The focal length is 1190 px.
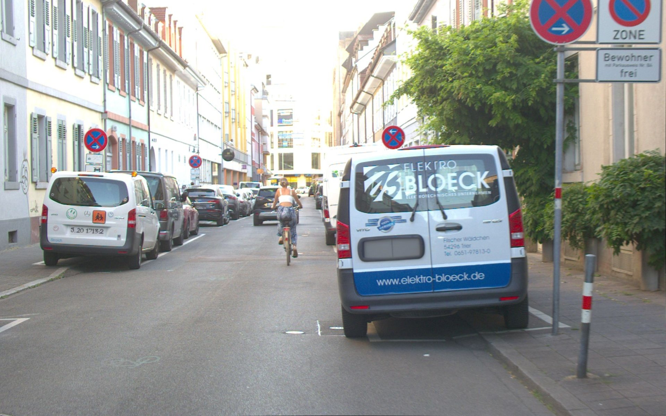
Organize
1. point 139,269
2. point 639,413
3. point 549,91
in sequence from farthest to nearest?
point 139,269
point 549,91
point 639,413

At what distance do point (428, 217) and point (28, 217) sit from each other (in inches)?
774

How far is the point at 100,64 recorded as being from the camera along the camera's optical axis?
127 feet

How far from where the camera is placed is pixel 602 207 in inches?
585

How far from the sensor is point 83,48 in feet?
118

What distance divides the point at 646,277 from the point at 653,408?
8446 millimetres

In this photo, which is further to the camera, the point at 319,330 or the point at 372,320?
the point at 319,330

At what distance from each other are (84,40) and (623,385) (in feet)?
97.8

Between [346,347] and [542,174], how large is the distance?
10218 millimetres

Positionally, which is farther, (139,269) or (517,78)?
(139,269)

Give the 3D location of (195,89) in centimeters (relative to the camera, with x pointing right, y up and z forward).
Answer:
(-785, 656, 6877)

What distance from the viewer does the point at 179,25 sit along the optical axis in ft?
220

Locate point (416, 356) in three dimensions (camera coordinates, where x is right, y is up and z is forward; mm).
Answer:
(781, -1382, 10809)

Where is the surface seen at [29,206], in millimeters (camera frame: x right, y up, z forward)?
(-7377, -52, 29076)

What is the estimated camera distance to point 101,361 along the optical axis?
34.6 feet

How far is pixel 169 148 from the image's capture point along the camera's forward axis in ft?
188

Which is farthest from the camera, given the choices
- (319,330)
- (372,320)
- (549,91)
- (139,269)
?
(139,269)

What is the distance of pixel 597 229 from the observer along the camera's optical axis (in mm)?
17919

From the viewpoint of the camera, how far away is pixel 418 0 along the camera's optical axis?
52.1 metres

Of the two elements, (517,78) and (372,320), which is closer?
(372,320)

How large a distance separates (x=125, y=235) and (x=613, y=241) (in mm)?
9525

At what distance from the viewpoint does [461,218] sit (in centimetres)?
1117

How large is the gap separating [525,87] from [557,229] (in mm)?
2503
